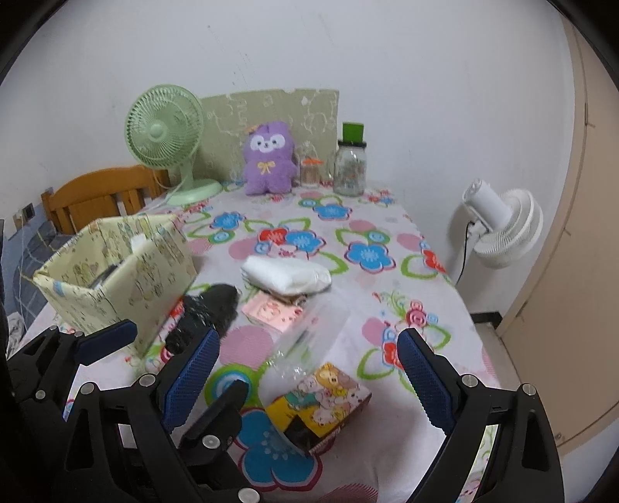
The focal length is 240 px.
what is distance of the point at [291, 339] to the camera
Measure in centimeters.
Estimated at 23.6 centimeters.
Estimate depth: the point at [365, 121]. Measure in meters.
Roughly 0.587 meters from the viewpoint.
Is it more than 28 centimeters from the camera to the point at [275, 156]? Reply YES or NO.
YES
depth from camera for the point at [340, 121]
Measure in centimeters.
The camera is 59.2 centimeters from the point at [340, 121].
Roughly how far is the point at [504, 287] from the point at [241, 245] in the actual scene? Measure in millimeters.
Best guess: 1273 millimeters.
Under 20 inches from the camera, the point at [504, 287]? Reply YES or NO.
NO
